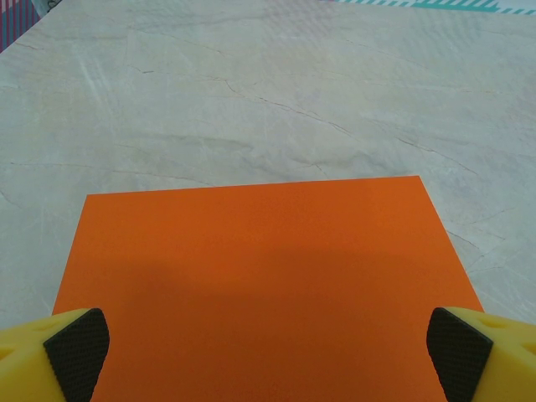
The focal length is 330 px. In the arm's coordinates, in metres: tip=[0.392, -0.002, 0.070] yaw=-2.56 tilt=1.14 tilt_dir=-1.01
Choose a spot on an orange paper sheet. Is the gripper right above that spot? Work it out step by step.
Orange paper sheet: at (295, 292)
Going straight down, the gripper lands at: (261, 370)
Error right in the picture ≈ 0.016 m
Error up in the picture ≈ 0.034 m
Picture right, in the arm's axes = (cos(yaw), sin(yaw)) = (cos(-2.56), sin(-2.56)) = (-0.836, -0.549)
Picture up, in the arm's axes = (-sin(yaw), cos(yaw)) = (0.549, -0.836)
Move = error right × picture right + error up × picture up = 0.016 × (-0.836, -0.549) + 0.034 × (0.549, -0.836) = (0.005, -0.037) m
Target = tip + move = (0.392, -0.002) + (0.005, -0.037) = (0.397, -0.039) m
Length of the move = √(0.005² + (-0.037)²) = 0.037 m
Lined up (within 0.02 m)? 0.037 ≥ 0.02, so no
